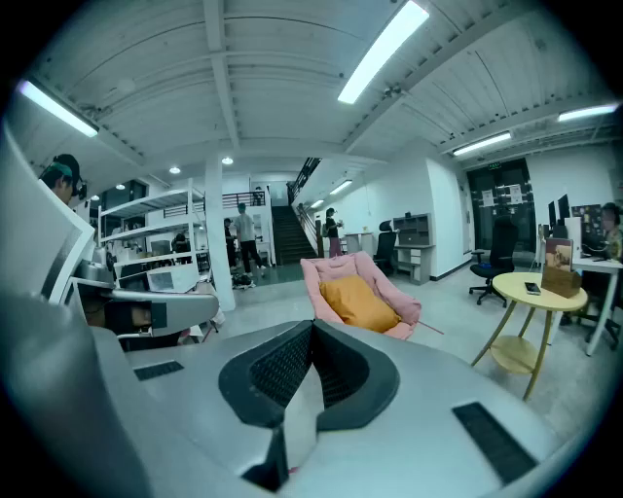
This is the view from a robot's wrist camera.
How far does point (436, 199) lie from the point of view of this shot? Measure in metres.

Approximately 2.22 m.

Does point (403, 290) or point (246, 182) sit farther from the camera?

Point (246, 182), it's more distant.

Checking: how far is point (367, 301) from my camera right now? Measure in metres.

It's roughly 0.89 m from the lens.

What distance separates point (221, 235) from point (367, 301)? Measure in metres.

That's roughly 2.16 m.

